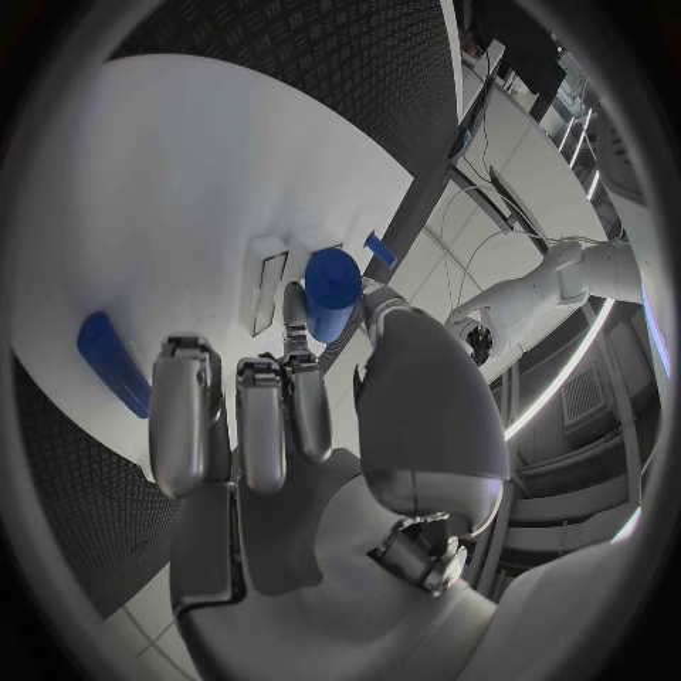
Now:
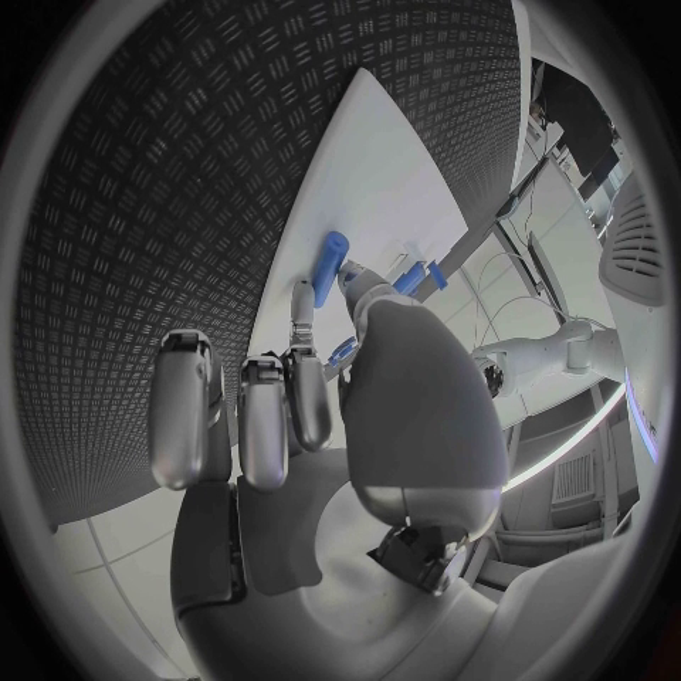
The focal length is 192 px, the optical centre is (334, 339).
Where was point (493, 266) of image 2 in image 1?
[453, 210]
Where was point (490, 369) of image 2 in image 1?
[474, 332]
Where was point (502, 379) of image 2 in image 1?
[491, 338]
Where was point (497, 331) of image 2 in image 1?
[475, 278]
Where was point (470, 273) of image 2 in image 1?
[434, 227]
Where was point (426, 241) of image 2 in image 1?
[340, 213]
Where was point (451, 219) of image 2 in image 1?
[375, 166]
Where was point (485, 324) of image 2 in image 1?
[460, 275]
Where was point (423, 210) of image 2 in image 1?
[290, 166]
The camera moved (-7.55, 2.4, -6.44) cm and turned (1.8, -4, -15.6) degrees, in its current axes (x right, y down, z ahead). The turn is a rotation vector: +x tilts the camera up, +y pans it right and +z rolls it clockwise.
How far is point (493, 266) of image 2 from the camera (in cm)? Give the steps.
Match in image 1: (453, 210)
Lens distortion: too large to triangulate
Depth by eye: about 109.5 cm
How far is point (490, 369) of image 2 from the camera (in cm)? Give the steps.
Match in image 1: (474, 332)
Lens distortion: too large to triangulate
Depth by eye: about 34.4 cm
